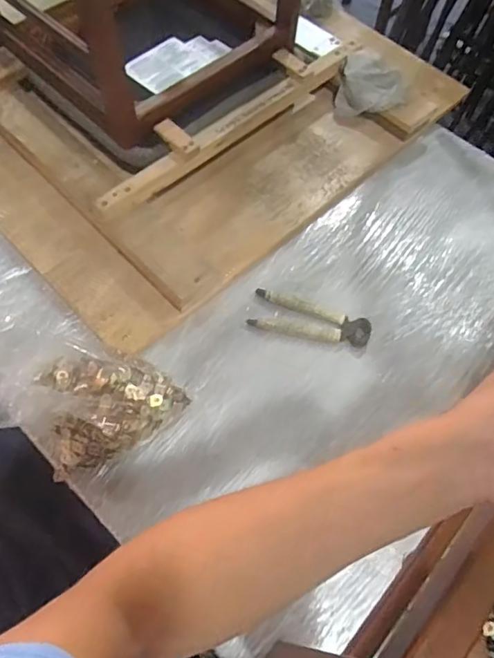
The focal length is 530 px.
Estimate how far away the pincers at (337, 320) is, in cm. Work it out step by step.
Edges: (254, 294), (371, 324)
Real span ≈ 19.9 cm
Span in the image = √((371 − 254)² + (324 − 294)²) = 121 px
Depth = focal length × real span ÷ span in the image = 530 × 19.9 ÷ 121 = 87.2 cm
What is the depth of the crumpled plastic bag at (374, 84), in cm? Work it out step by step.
Edges: (336, 92), (406, 92)
Real span ≈ 14.1 cm
Span in the image = 406 − 336 = 70 px
Depth = focal length × real span ÷ span in the image = 530 × 14.1 ÷ 70 = 106.8 cm
